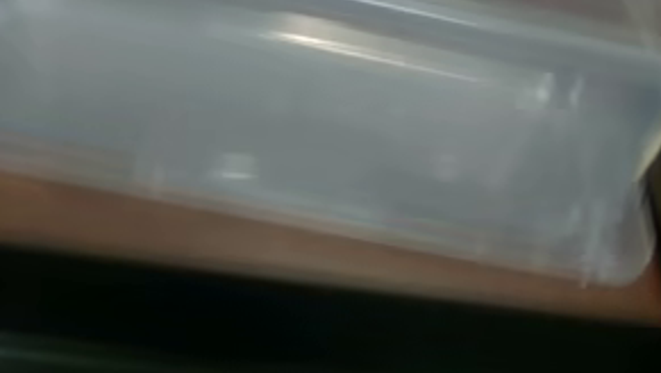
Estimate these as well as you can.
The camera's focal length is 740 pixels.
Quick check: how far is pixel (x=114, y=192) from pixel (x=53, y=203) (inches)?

The distance of pixel (x=114, y=192) from pixel (x=53, y=203) is about 0.9 inches.

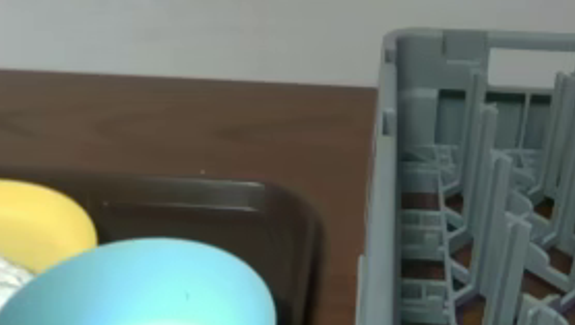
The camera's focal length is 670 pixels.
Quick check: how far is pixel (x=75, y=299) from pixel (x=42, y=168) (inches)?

The distance of pixel (x=75, y=299) from pixel (x=42, y=168) is about 7.4 inches.

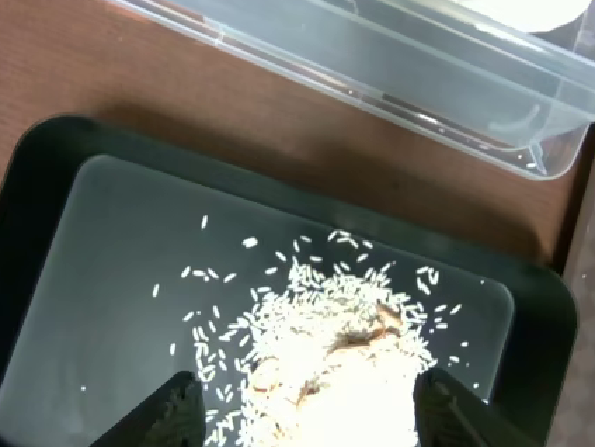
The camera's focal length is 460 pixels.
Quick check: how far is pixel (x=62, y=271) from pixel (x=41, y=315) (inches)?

The distance of pixel (x=62, y=271) from pixel (x=41, y=315) is about 1.0 inches.

